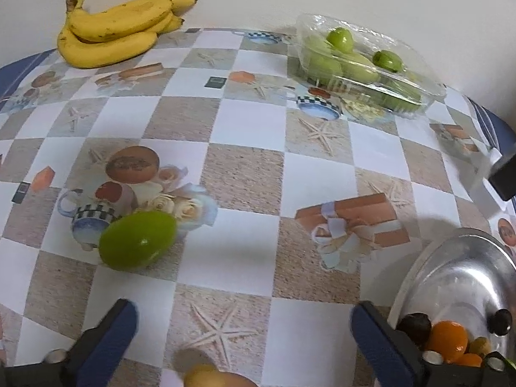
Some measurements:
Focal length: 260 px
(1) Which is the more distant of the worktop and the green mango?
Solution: The worktop
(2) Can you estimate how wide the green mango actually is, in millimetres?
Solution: 34 millimeters
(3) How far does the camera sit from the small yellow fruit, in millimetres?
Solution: 129 millimeters
